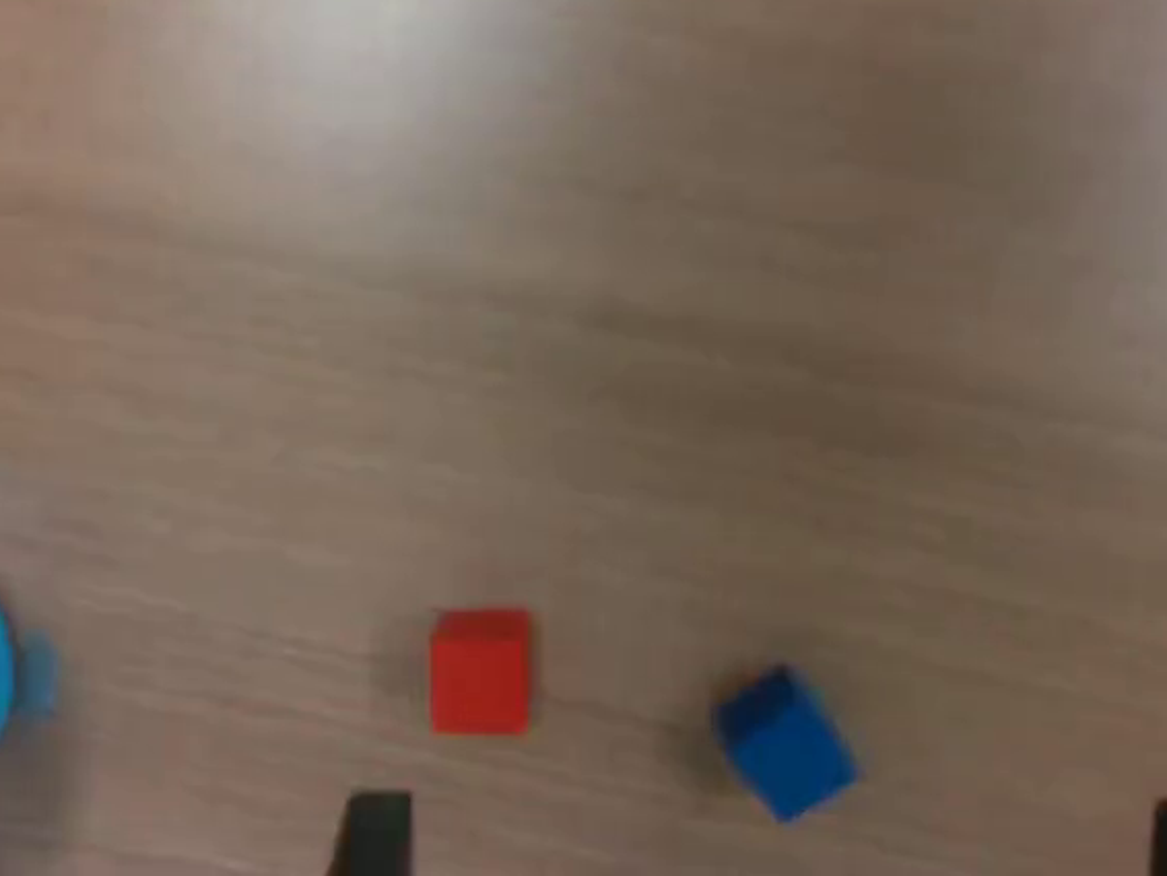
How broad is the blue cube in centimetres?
2.7 centimetres.
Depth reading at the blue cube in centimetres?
32.5 centimetres.
